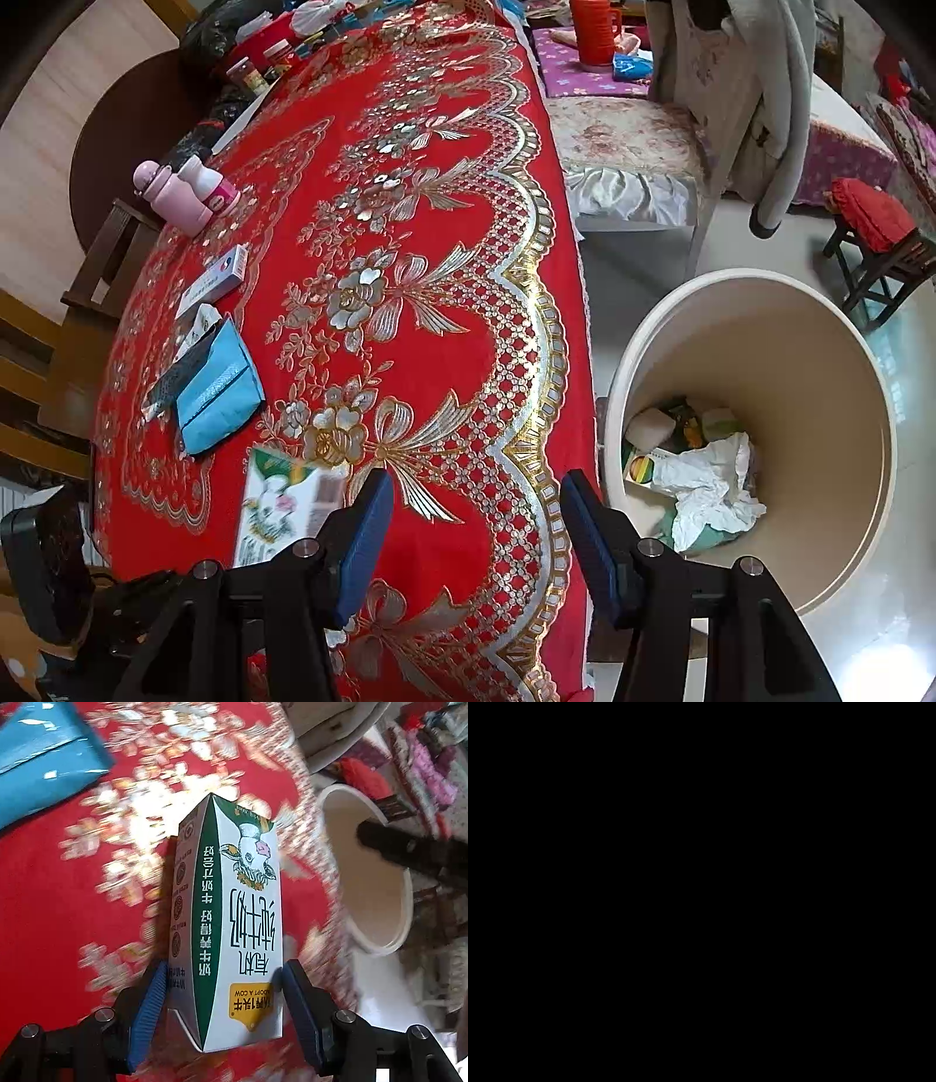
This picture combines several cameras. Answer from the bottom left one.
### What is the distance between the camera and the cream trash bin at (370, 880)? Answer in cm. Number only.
47.3

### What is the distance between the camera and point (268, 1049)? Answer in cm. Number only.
15.2

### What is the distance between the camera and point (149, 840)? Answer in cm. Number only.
14.9

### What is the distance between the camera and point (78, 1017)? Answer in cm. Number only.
10.6

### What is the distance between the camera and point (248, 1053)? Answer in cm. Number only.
14.5

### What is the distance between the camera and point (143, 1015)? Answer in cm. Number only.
7.9

